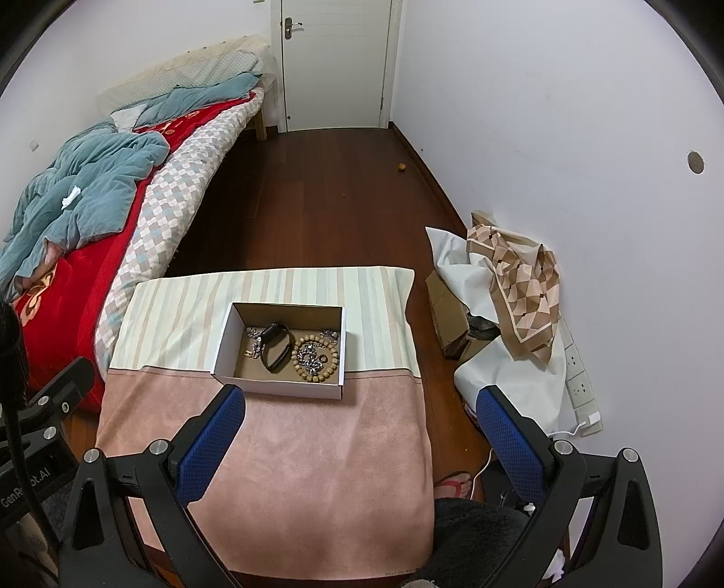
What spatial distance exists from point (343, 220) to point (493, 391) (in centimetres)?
129.0

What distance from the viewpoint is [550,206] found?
642 mm

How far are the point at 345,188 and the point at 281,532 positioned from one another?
153.4 cm

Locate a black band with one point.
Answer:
(275, 346)

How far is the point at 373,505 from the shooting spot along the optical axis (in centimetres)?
31.2

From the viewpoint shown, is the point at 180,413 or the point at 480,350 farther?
the point at 480,350

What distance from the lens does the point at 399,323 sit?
19.14 inches

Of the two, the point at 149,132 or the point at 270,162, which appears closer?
the point at 149,132

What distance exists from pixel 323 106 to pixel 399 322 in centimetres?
214.9

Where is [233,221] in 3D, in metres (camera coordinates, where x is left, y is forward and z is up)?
(0.638, 1.263, 0.433)

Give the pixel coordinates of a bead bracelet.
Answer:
(316, 358)

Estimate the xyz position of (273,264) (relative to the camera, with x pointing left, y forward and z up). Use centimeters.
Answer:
(36.0, 111.8, 18.0)

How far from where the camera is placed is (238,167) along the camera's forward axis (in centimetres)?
158.1

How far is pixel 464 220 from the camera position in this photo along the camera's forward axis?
121.2cm

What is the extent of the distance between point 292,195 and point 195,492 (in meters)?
1.53

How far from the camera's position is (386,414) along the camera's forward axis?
1.272 ft

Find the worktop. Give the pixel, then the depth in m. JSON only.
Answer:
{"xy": [294, 452], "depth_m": 0.348}

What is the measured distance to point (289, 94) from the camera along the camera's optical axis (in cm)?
166.6

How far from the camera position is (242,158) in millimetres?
1662

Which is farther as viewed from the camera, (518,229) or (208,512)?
(518,229)
